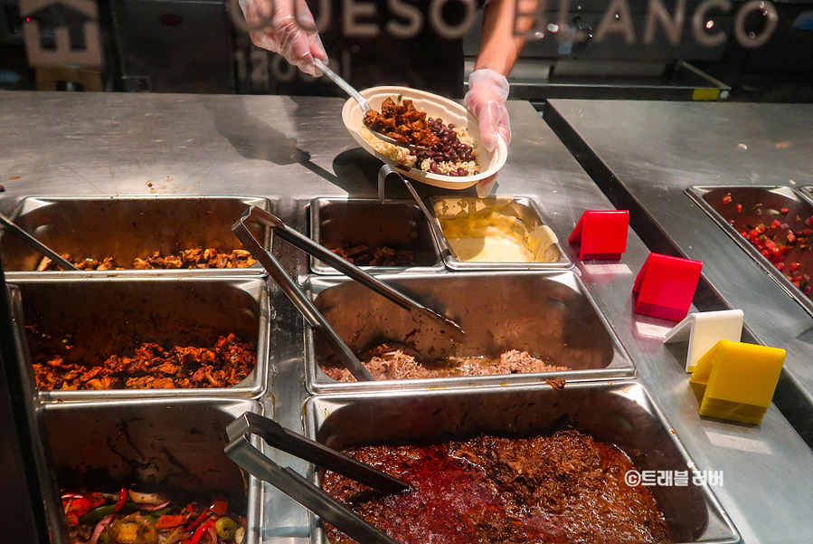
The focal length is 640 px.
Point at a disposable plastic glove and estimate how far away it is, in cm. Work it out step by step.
Position in the image: (488, 114)
Opposite edges: (487, 68), (490, 192)
Apparent span = sqrt((490 - 487)**2 + (192 - 68)**2) = 124 px
Physical span ~ 16.9 cm
Distance from the camera = focal length * physical span / apparent span = 640 * 16.9 / 124 = 87.2 cm
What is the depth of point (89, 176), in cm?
78.8
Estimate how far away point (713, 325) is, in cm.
60.2
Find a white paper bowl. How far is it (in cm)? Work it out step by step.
Position in the image: (432, 110)
Opposite edges: (349, 100), (501, 167)
Apparent span = sqrt((501 - 349)**2 + (167 - 100)**2) = 166 px
Physical span ~ 22.6 cm
Distance from the camera = focal length * physical span / apparent span = 640 * 22.6 / 166 = 87.1 cm
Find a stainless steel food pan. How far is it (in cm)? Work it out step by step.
Position in the image: (482, 318)
Opposite edges: (306, 329), (609, 329)
Apparent span = 609 - 306 = 303 px
Physical span ~ 33.4 cm
Distance from the camera = focal length * physical span / apparent span = 640 * 33.4 / 303 = 70.5 cm
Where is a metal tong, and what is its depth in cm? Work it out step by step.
Position in the image: (342, 267)
Opposite edges: (233, 225), (461, 339)
Apparent span = sqrt((461 - 233)**2 + (339 - 225)**2) = 255 px
Physical span ~ 24.3 cm
Distance from the camera = focal length * physical span / apparent span = 640 * 24.3 / 255 = 61.0 cm
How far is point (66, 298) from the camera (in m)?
0.644
